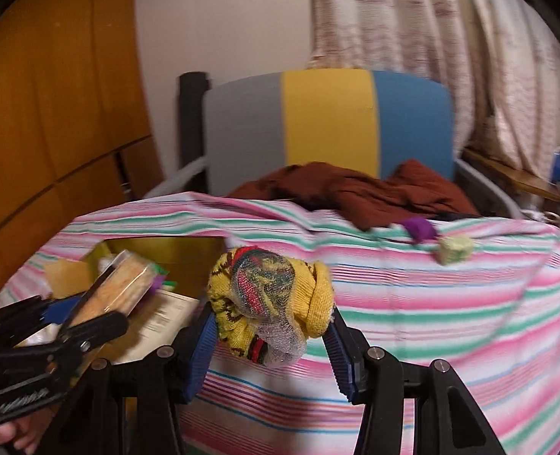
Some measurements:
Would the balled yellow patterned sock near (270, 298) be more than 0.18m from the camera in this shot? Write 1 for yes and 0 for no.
0
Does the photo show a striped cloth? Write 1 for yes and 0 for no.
1
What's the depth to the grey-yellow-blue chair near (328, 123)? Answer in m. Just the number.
0.858
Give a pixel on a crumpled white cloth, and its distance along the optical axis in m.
not found
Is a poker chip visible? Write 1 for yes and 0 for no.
0
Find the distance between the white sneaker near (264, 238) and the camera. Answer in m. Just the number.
no white sneaker in this image
